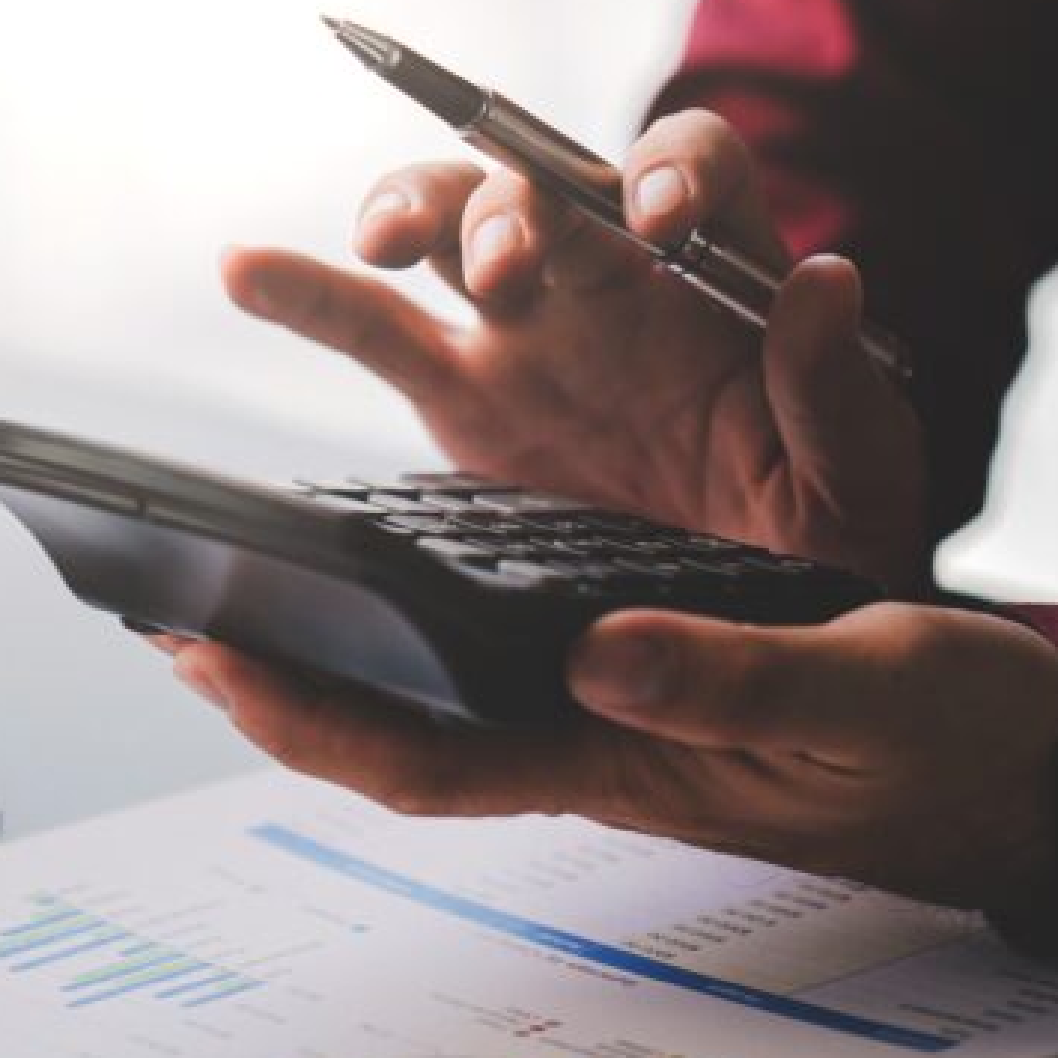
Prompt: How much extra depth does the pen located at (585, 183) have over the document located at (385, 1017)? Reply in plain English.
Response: 6.0 inches more distance.

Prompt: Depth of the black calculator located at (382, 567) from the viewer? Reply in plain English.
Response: Depth: 32.3 inches.

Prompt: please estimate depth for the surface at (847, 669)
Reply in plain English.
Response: 33.0 inches or so.

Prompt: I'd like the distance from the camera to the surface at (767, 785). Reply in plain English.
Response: About 33.7 inches from the camera.

